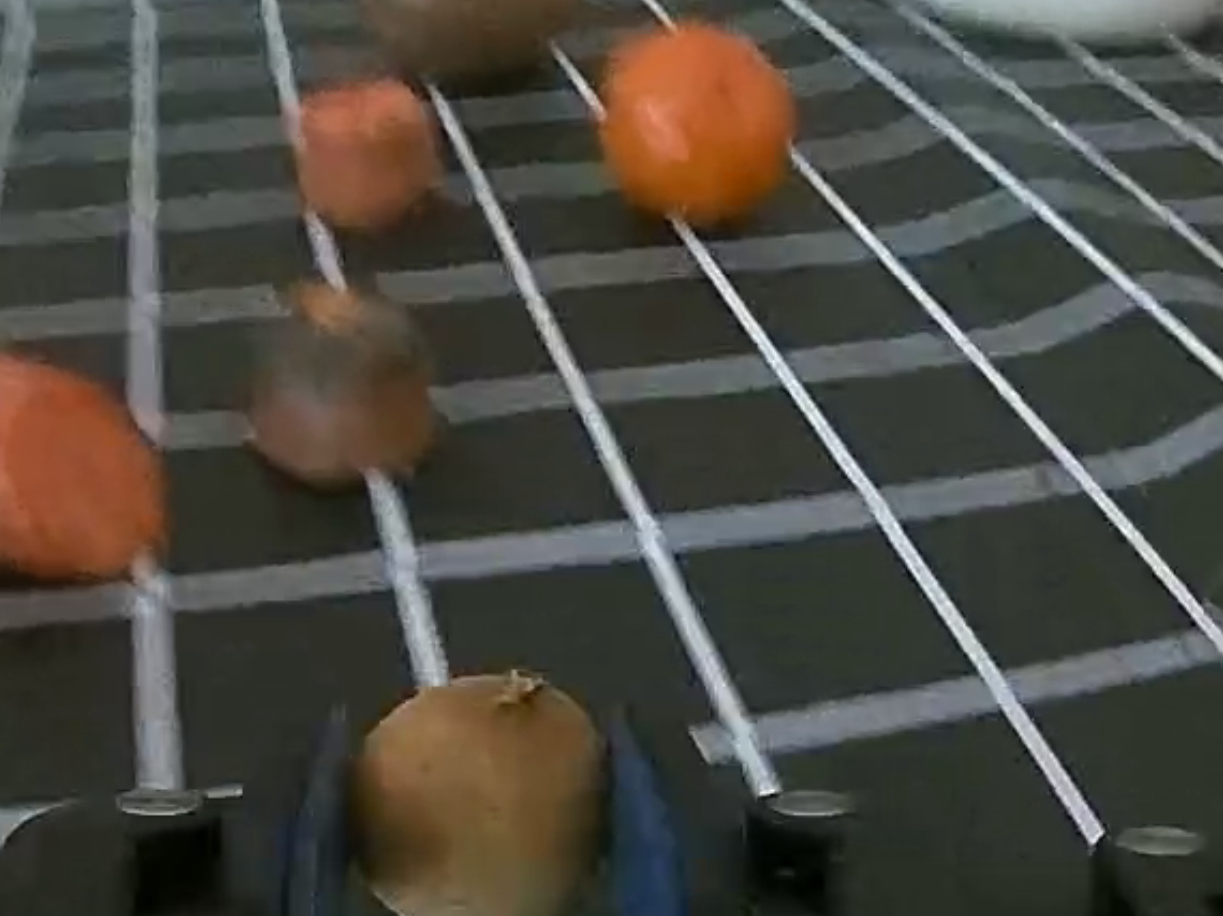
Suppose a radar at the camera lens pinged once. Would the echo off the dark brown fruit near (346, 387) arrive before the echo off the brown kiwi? no
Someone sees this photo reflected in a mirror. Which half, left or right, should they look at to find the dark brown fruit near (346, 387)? right
